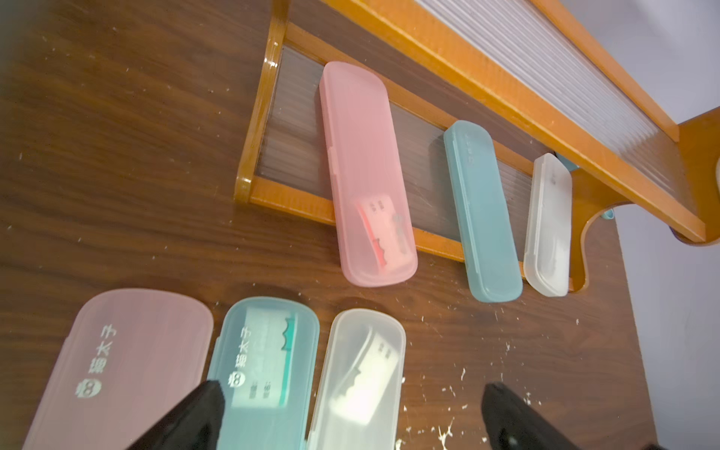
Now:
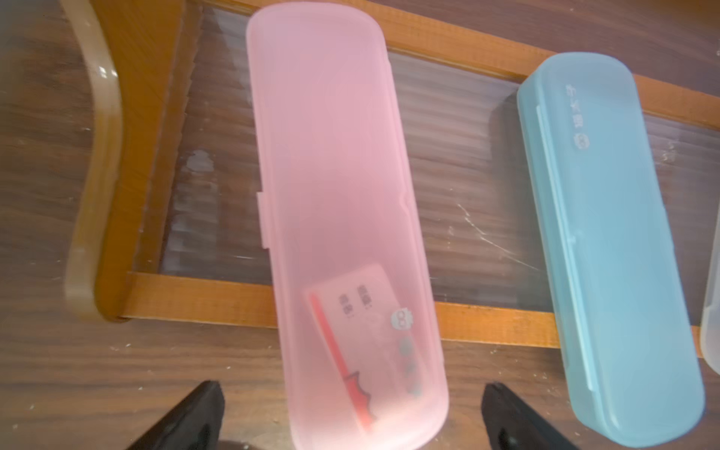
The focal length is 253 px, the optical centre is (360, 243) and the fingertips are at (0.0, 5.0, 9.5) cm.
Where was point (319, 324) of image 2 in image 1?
[361, 213]
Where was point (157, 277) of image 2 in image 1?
[269, 181]
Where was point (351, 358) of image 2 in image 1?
[375, 232]
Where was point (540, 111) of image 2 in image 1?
[454, 143]
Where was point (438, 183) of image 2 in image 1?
[406, 169]
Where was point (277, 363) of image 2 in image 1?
[319, 248]
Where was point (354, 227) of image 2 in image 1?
[376, 174]
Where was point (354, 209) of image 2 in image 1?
[376, 166]
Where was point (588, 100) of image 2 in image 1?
[473, 143]
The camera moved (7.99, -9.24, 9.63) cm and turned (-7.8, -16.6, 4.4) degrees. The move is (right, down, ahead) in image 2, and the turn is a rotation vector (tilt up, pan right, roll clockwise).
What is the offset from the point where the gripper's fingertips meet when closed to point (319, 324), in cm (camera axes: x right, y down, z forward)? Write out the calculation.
Match in image 1: (361, 213)
Lens distortion: small
Corrected for the turn = (361, 213) rotated by (7.8, 16.6, -4.4) degrees = (434, 172)
Parallax in y = 172 − 324 = -152 px
Pixels from centre = 172 − 243 = -71 px
Depth = (focal length × move down − pixels from centre × move ahead) / parallax = (253 × (-9.24) − (-71) × 9.63) / (-152) = (-2337.72 − (-683.73)) / (-152) = -1653.99 / (-152) = 10.9 cm
Right of the camera ≈ -1.8 cm
Down from the camera ≈ 3.3 cm
From the fingertips = (right, down, depth) − fingertips = (-1.8, 3.3, 10.9) − (0.0, 5.0, 9.5) = (-1.8, -1.7, 1.4) cm
Between the fingers? no
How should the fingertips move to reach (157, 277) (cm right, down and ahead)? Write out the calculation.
Match in image 1: (269, 181)
Lens distortion: small
Corrected for the turn = (269, 181) rotated by (7.8, 16.6, -4.4) degrees = (338, 152)
Parallax in x = 338 − 157 = 181 px
Pixels from centre = 338 − 360 = -22 px
Depth = (focal length × move right − pixels from centre × move ahead) / parallax = (253 × 7.99 − (-22) × 9.63) / 181 = (2021.47 − (-211.86)) / 181 = 2233.33 / 181 = 12.3 cm
Right of the camera ≈ -9.9 cm
Down from the camera ≈ 1.5 cm
From the fingertips = (right, down, depth) − fingertips = (-9.9, 1.5, 12.3) − (0.0, 5.0, 9.5) = (-9.9, -3.5, 2.8) cm
Between the fingers? no
